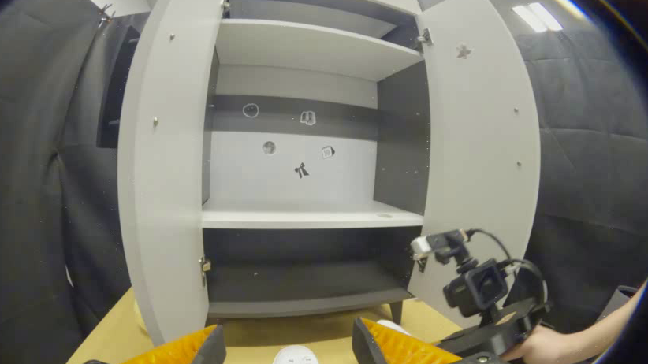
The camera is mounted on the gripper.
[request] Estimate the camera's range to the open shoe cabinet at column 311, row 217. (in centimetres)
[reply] 48.5 centimetres
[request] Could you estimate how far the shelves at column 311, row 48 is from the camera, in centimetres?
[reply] 55.2 centimetres
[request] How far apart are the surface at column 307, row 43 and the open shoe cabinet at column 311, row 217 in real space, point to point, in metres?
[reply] 0.464 metres
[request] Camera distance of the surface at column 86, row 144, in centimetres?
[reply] 49.8 centimetres
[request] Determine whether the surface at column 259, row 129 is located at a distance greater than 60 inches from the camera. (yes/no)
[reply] no
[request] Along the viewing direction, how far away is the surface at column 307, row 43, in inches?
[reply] 20.7 inches
